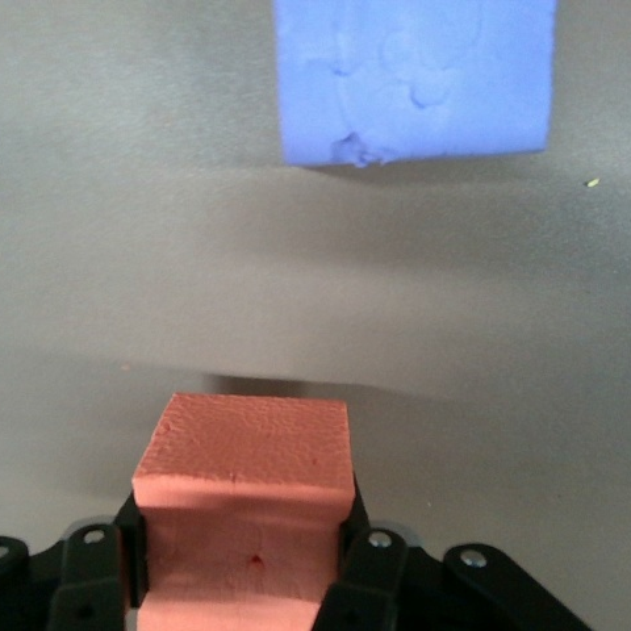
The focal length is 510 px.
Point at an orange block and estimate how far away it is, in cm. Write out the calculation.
Pixel: (243, 479)
Endpoints: (143, 512), (347, 512)
Size in pixels = 347 − 143 = 204 px
Real size ≈ 5.2 cm
Depth = focal length × real size / size in pixels = 510 × 5.2 / 204 = 13.0 cm
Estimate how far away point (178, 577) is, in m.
0.134
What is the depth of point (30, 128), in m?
0.183
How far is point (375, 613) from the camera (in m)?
0.085
